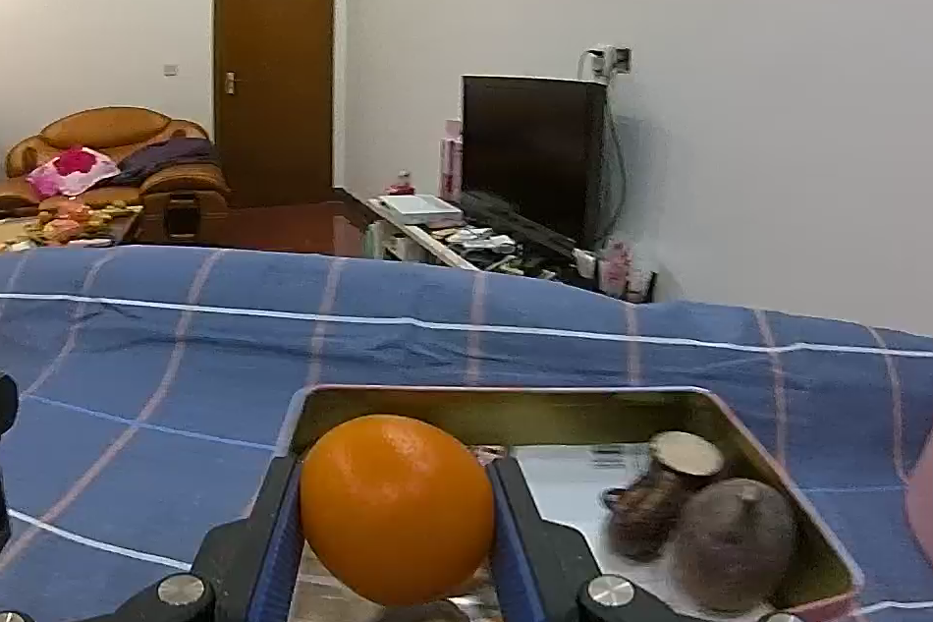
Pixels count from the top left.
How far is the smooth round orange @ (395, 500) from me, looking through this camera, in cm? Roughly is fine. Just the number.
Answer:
10
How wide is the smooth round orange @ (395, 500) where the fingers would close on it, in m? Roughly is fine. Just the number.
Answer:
0.03
